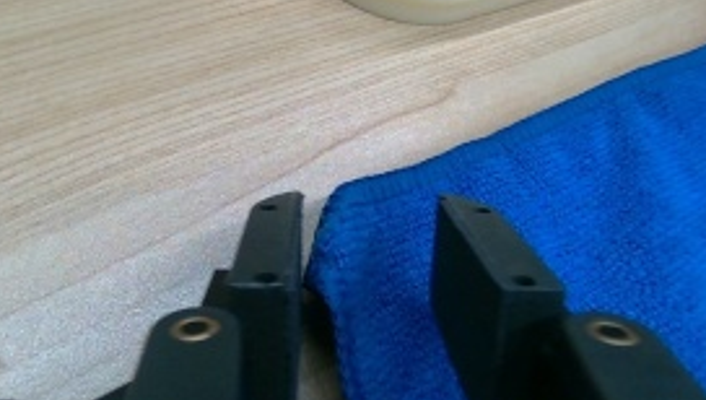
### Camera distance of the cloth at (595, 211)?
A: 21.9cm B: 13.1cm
B

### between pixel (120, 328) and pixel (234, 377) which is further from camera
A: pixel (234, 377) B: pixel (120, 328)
B

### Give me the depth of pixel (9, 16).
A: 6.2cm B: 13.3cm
B

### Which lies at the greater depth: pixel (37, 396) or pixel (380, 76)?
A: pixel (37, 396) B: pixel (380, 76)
B

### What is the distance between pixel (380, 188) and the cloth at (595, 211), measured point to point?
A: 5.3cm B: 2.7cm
A

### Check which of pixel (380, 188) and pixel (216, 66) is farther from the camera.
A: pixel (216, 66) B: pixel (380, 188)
A

